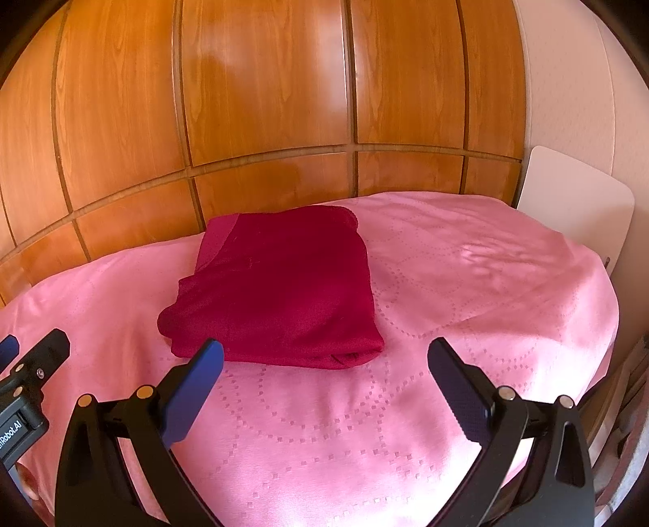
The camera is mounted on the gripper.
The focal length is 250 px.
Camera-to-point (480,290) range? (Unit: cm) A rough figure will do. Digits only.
28
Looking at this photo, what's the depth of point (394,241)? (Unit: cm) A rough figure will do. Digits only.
41
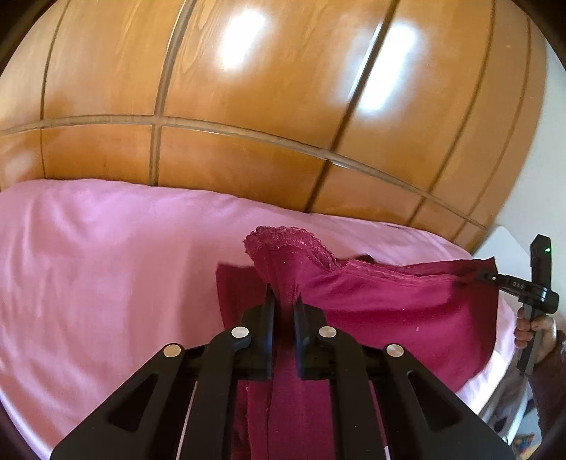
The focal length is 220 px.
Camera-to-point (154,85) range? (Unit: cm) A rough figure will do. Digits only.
29
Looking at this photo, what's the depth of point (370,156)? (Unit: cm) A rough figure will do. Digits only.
50
